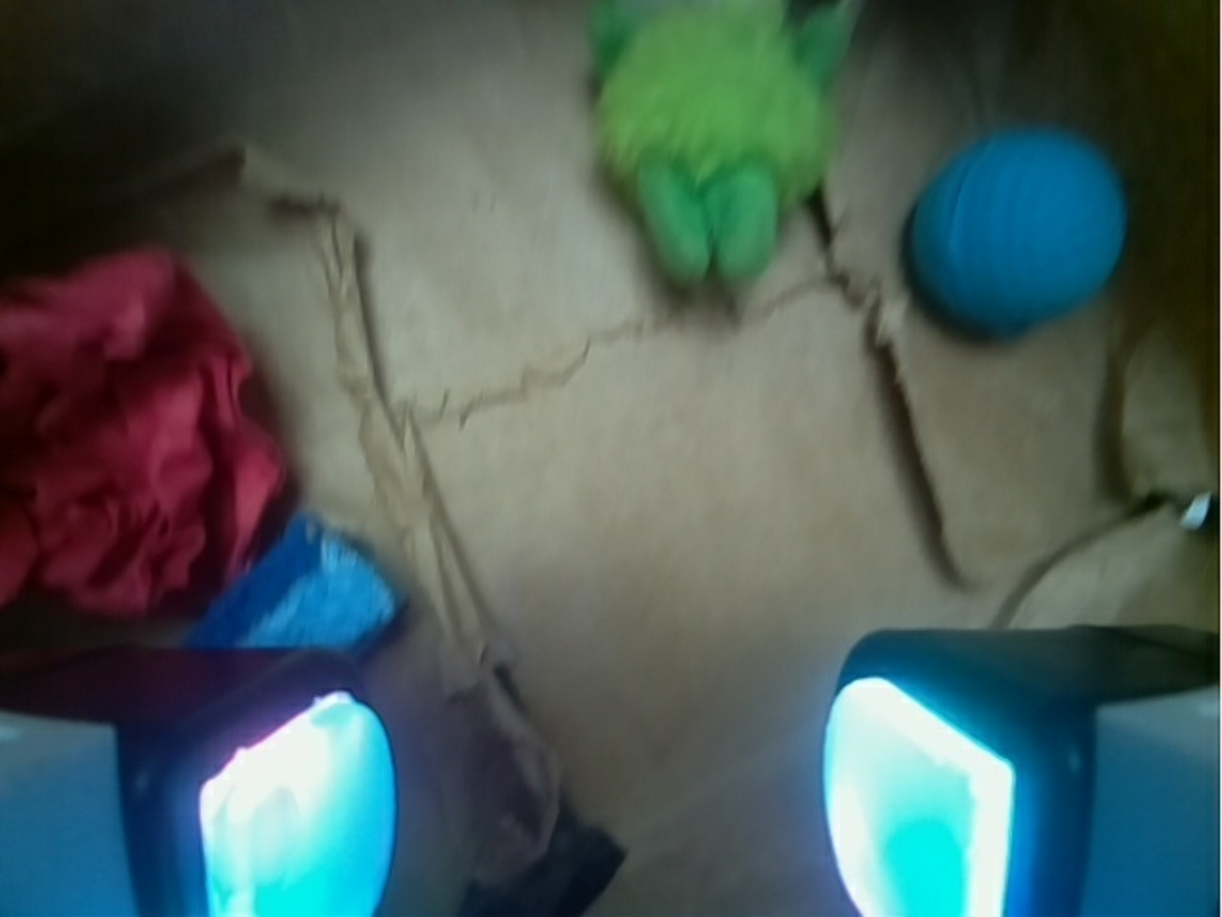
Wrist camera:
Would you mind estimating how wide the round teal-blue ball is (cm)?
approximately 4.5 centimeters
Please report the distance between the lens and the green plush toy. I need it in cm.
approximately 10.8 centimeters
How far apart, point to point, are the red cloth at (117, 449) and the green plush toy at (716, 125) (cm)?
approximately 10.8 centimeters
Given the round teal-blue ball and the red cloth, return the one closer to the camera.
the red cloth
